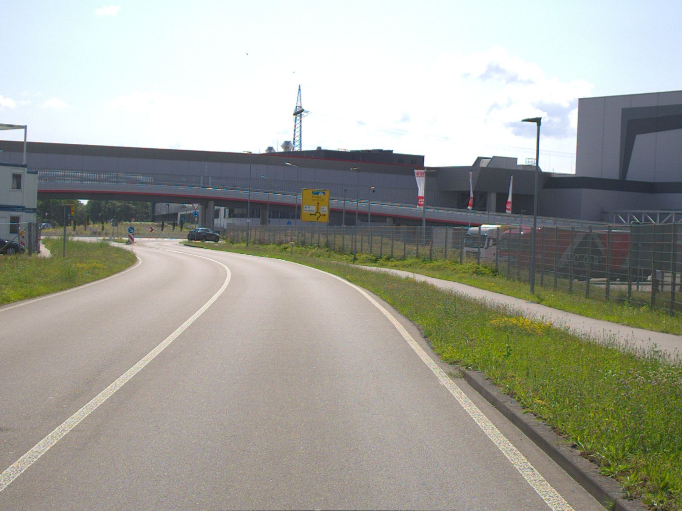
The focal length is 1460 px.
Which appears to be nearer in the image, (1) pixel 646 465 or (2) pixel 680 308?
(1) pixel 646 465

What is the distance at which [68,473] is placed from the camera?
908 cm

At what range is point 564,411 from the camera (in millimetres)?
11121

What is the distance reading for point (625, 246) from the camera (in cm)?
3775

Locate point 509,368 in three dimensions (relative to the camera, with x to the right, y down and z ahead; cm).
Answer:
(169, 113, 1464)

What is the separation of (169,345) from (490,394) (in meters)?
6.25

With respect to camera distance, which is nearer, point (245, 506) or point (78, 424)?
point (245, 506)

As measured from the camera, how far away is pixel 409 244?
244 ft

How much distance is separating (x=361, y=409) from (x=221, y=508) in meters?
4.62

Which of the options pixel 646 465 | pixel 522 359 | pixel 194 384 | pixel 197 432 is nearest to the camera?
pixel 646 465

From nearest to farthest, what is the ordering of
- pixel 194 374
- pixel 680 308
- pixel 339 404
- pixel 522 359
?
pixel 339 404
pixel 194 374
pixel 522 359
pixel 680 308

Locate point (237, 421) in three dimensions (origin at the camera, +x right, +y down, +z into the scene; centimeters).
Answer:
(-83, 132, 1167)

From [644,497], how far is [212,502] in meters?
2.40

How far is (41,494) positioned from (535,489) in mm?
2884

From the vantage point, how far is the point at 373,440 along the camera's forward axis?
10765 millimetres

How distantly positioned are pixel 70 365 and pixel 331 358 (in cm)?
318

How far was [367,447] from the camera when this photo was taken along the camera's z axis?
1042cm

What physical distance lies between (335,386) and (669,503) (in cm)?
696

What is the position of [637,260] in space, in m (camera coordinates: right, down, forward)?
(7.31, 0.12, 36.17)

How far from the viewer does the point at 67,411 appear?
12127 millimetres

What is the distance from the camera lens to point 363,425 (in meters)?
11.5

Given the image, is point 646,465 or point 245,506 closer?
point 245,506

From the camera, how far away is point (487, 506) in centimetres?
824
